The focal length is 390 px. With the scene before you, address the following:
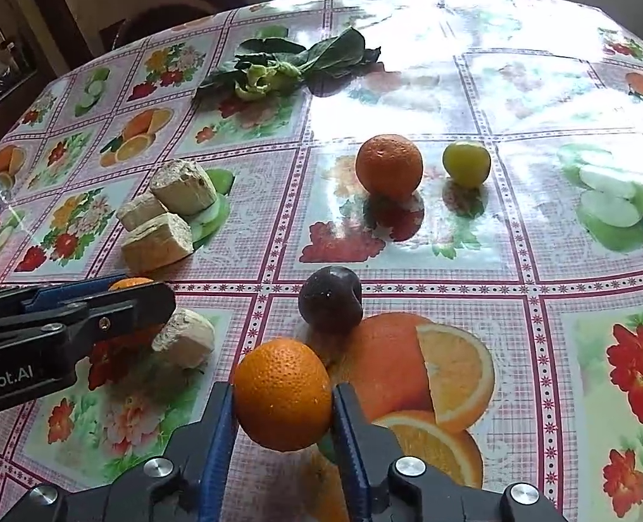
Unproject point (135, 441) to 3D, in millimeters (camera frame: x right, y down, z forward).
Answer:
(-78, 76, 139)

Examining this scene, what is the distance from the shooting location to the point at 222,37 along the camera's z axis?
397mm

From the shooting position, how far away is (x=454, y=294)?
162mm

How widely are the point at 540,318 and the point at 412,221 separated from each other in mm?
81

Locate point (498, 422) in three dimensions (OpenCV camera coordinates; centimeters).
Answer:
(6.5, 5.6, 12.1)

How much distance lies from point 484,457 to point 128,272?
0.683 ft

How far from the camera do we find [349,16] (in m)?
0.372

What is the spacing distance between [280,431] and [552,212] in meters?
0.170

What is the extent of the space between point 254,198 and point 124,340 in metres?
0.113

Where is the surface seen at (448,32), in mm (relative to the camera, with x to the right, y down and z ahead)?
(128, -224, 320)

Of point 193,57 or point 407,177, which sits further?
point 193,57

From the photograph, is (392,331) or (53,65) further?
(53,65)

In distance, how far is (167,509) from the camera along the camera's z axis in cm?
6.0

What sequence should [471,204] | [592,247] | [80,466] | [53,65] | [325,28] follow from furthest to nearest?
1. [53,65]
2. [325,28]
3. [471,204]
4. [592,247]
5. [80,466]

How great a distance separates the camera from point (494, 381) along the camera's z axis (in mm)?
132

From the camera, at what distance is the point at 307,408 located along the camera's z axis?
10.0cm

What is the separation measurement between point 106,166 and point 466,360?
1.116 ft

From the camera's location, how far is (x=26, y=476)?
129 mm

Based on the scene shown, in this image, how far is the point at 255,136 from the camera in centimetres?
28.1

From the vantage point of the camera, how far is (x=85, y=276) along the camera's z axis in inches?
8.58

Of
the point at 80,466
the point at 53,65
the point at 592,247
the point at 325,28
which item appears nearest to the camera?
the point at 80,466

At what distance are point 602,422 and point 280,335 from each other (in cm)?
13.9

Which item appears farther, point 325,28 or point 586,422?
point 325,28
